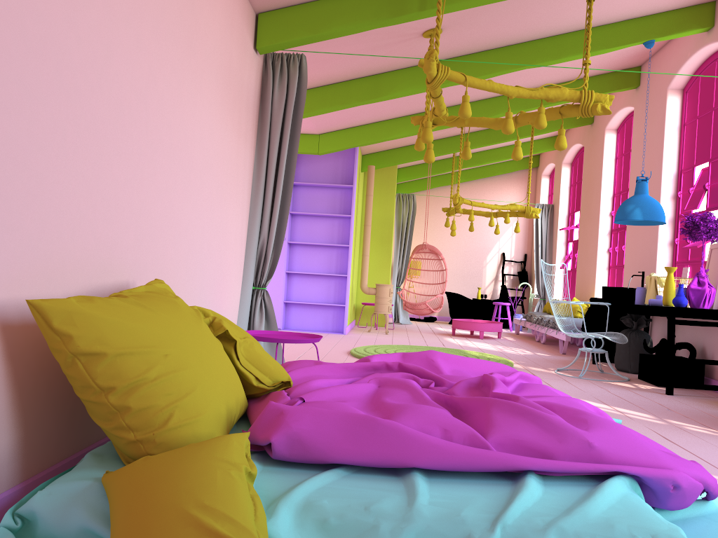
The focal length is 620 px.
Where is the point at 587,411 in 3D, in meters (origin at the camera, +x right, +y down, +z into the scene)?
(1.01, 0.60, 2.74)

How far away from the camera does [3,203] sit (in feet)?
6.36

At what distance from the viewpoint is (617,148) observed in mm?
10085

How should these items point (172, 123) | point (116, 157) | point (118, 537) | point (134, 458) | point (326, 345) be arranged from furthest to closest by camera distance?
point (326, 345)
point (172, 123)
point (116, 157)
point (134, 458)
point (118, 537)

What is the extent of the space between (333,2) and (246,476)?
13.4 ft

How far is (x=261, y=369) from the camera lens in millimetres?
2823

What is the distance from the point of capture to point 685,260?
7455 mm

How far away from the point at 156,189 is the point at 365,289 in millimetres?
7422

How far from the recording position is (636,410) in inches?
192

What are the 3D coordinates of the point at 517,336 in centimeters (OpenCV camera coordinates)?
(298, 114, 1168)

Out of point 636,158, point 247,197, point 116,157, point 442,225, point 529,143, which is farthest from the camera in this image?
point 442,225

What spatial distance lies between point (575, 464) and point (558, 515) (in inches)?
12.4

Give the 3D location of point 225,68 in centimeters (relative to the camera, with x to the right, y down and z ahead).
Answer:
(-90, -141, 421)

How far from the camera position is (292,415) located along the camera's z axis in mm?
2138

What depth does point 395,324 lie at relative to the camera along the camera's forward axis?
12752mm

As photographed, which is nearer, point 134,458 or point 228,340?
point 134,458

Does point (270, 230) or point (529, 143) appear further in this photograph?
point (529, 143)

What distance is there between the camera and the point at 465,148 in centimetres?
586

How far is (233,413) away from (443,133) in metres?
8.86

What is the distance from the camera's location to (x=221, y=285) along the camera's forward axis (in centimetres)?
445

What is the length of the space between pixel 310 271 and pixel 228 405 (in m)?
7.73

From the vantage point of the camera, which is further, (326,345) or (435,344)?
(435,344)

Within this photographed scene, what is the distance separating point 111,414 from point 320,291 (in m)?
8.00
